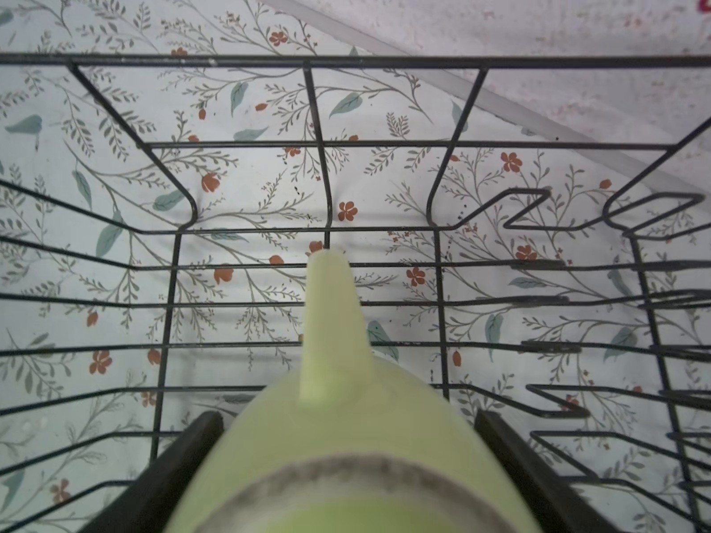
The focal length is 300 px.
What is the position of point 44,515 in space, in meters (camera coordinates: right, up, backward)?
(-0.208, -0.156, -0.198)

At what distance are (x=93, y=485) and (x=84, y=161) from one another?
23.4 cm

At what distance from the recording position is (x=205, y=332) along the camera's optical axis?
22.3 centimetres

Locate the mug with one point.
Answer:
(342, 443)

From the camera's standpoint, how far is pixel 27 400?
0.211 metres

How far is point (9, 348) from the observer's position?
0.218 m

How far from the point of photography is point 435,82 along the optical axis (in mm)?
272

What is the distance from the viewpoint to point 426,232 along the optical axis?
24.2 cm

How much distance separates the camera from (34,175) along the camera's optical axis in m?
0.244

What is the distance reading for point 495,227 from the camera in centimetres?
24.4

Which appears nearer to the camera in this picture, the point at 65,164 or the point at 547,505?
the point at 547,505

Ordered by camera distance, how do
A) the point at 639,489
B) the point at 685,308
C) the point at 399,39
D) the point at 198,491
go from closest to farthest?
the point at 198,491, the point at 639,489, the point at 685,308, the point at 399,39

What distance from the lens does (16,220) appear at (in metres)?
0.236

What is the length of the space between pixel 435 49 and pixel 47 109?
1.168 ft

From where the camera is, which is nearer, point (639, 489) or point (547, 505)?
point (547, 505)

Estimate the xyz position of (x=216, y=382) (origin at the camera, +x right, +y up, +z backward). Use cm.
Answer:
(-10.2, -7.9, -21.7)

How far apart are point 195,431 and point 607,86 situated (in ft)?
1.165

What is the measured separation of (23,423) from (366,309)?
25.5 cm
